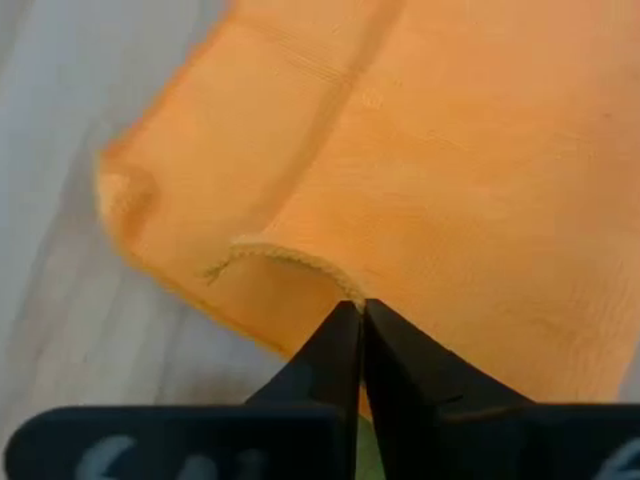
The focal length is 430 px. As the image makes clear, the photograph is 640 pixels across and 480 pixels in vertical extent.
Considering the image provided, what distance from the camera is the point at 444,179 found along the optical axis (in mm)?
147

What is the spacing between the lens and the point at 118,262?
151 mm

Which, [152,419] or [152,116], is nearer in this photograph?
[152,419]

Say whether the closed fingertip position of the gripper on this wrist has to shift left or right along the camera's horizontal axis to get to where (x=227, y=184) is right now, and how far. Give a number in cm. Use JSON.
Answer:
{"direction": "left", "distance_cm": 4.2}

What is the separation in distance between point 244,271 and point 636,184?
13.4 cm

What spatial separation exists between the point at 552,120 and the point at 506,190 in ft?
0.105

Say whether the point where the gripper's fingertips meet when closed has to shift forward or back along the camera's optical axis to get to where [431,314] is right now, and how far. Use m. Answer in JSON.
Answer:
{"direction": "forward", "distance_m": 0.026}

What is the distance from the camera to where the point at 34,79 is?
17.4 cm

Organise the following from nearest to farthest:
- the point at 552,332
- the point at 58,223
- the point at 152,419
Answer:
the point at 152,419 < the point at 552,332 < the point at 58,223

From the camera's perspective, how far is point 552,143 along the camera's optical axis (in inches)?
5.86

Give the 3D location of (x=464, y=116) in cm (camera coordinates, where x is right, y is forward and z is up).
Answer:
(5.1, 15.3, 4.4)

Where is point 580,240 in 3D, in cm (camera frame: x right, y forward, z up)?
(8.4, 13.9, 0.0)

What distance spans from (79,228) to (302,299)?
0.086 meters

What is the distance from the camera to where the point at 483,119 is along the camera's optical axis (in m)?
0.152

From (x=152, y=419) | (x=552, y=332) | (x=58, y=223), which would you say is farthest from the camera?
(x=58, y=223)

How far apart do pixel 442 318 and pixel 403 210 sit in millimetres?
37

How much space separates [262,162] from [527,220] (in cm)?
9.2

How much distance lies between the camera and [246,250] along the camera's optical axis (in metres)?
0.143

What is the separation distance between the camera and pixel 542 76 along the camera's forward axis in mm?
157

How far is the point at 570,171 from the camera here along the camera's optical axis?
0.479 feet

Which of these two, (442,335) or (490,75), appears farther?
(490,75)

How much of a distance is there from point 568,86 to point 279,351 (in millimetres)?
138

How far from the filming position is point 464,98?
0.156 metres

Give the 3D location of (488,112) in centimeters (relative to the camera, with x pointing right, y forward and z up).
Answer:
(6.0, 15.3, 4.5)

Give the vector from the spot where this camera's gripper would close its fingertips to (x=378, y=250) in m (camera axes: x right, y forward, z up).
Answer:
(0.009, 0.032, 0.017)

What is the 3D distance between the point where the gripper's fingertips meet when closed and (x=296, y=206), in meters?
0.052
